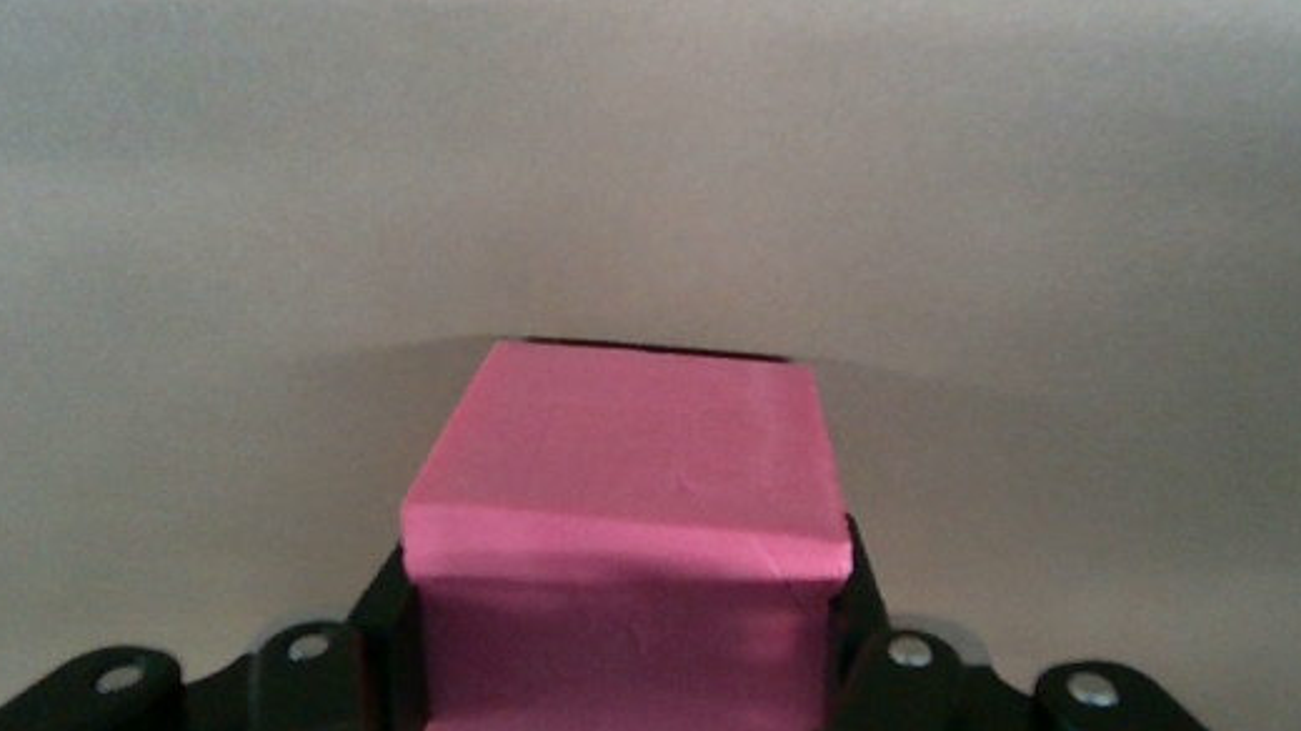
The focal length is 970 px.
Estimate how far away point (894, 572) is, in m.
0.202
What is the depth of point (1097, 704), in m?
0.103
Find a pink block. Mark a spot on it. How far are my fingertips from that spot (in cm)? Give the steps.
Where the fingertips would meet: at (635, 590), depth ≈ 16.4 cm
Pink block: at (624, 514), depth ≈ 12.9 cm
Ahead = object depth - fingertip depth = 12.9 - 16.4 = -3.5 cm
Right of the fingertips ≈ 0.1 cm
Down from the fingertips ≈ -2.3 cm
Distance = sqrt(ahead^2 + right^2 + down^2) = sqrt((-3.5)^2 + 0.1^2 + (-2.3)^2) = 4.2 cm
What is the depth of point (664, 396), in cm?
16.3
